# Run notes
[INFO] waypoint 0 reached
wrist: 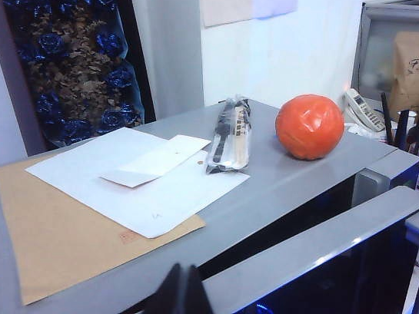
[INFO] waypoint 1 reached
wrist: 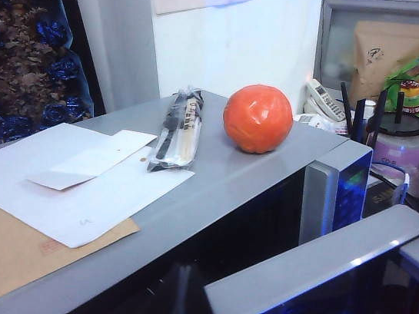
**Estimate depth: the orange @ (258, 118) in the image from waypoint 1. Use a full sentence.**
The estimated depth of the orange @ (258, 118) in the image from waypoint 1 from the camera is 35.1 cm.

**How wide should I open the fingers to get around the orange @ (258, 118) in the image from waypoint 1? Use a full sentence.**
Measured across, the orange @ (258, 118) in the image from waypoint 1 comes to 7.3 cm.

